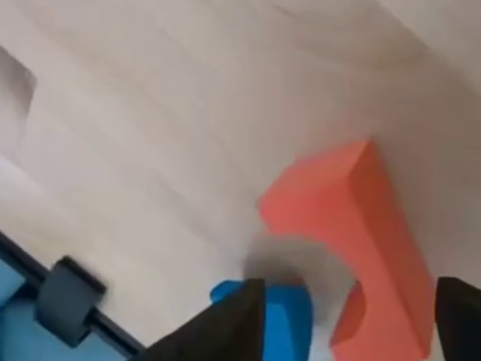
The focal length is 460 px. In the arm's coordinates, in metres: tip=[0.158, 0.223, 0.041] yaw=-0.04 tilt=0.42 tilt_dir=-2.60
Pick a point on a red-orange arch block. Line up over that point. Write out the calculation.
Red-orange arch block: pixel (361, 244)
Spot straight below the gripper: (367, 252)
Offset right in the picture ≈ -0.001 m
Offset up in the picture ≈ 0.002 m
Picture right, in the arm's axes = (cos(yaw), sin(yaw)) = (cos(-0.04), sin(-0.04)) = (0.999, -0.040)
Picture up, in the arm's axes = (-sin(yaw), cos(yaw)) = (0.040, 0.999)
Move = offset right × picture right + offset up × picture up = -0.001 × (0.999, -0.040) + 0.002 × (0.040, 0.999) = (-0.001, 0.002) m
New position = tip + move = (0.158, 0.223) + (-0.001, 0.002) = (0.157, 0.225) m
Length of the move = √((-0.001)² + 0.002²) = 0.002 m
Lined up to begin with (within 0.02 m)? 0.002 < 0.02, so yes
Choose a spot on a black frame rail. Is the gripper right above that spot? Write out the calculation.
Black frame rail: pixel (64, 293)
Spot straight below the gripper: (367, 252)
Offset right in the picture ≈ -0.144 m
Offset up in the picture ≈ -0.075 m
Picture right, in the arm's axes = (cos(yaw), sin(yaw)) = (cos(-0.04), sin(-0.04)) = (0.999, -0.040)
Picture up, in the arm's axes = (-sin(yaw), cos(yaw)) = (0.040, 0.999)
Move = offset right × picture right + offset up × picture up = -0.144 × (0.999, -0.040) + (-0.075) × (0.040, 0.999) = (-0.147, -0.069) m
New position = tip + move = (0.158, 0.223) + (-0.147, -0.069) = (0.011, 0.154) m
Length of the move = √((-0.147)² + (-0.069)²) = 0.162 m
Lined up (within 0.02 m)? 0.162 ≥ 0.02, so no
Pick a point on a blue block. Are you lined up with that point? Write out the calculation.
Blue block: pixel (282, 331)
Spot straight below the gripper: (367, 252)
Offset right in the picture ≈ -0.028 m
Offset up in the picture ≈ -0.047 m
Picture right, in the arm's axes = (cos(yaw), sin(yaw)) = (cos(-0.04), sin(-0.04)) = (0.999, -0.040)
Picture up, in the arm's axes = (-sin(yaw), cos(yaw)) = (0.040, 0.999)
Move = offset right × picture right + offset up × picture up = -0.028 × (0.999, -0.040) + (-0.047) × (0.040, 0.999) = (-0.030, -0.046) m
New position = tip + move = (0.158, 0.223) + (-0.030, -0.046) = (0.128, 0.177) m
Length of the move = √((-0.030)² + (-0.046)²) = 0.055 m
Lined up (within 0.02 m)? 0.055 ≥ 0.02, so no
